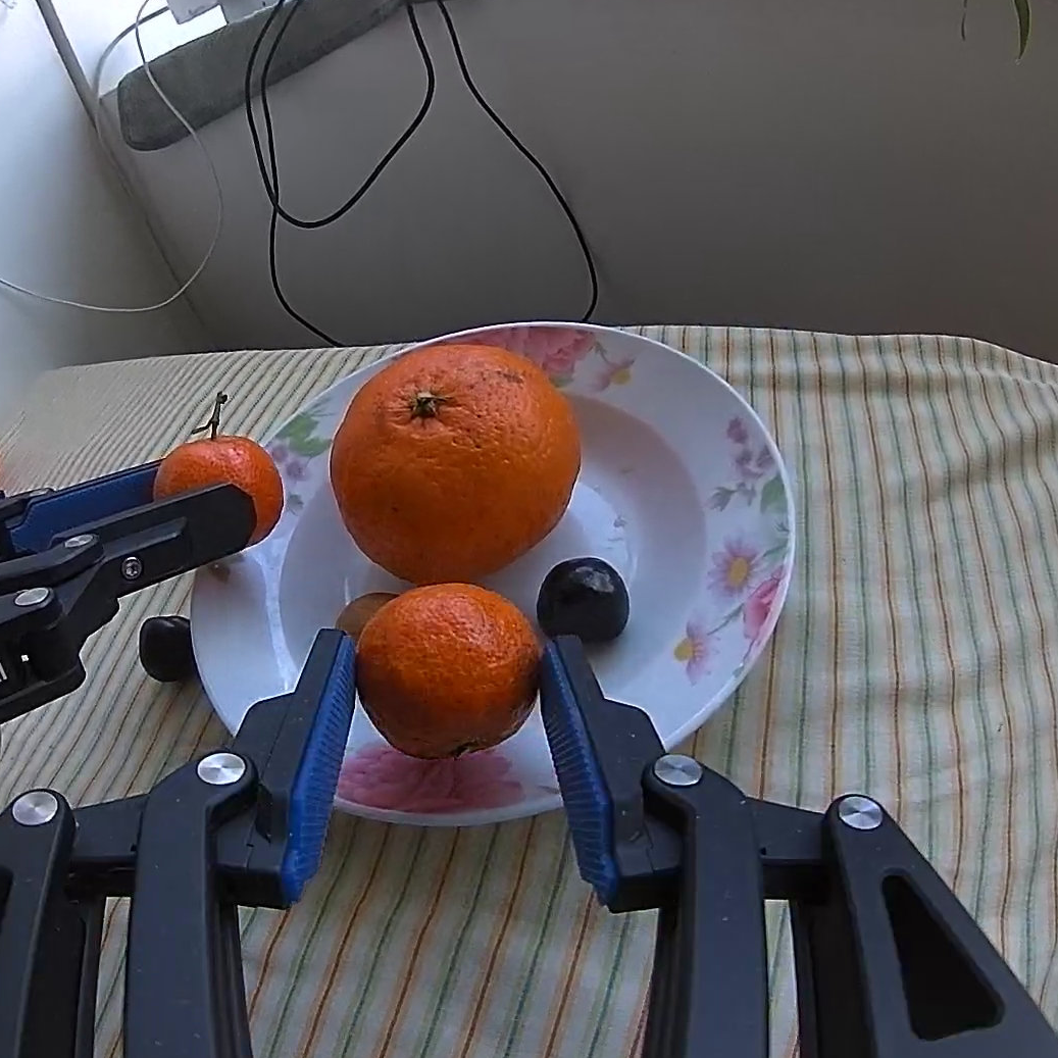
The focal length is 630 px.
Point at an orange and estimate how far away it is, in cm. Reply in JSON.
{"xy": [456, 448], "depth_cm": 15.5}
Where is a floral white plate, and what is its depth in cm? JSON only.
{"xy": [683, 494], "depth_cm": 17.6}
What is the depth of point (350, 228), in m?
0.483
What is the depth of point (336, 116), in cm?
40.5
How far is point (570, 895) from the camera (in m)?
0.124
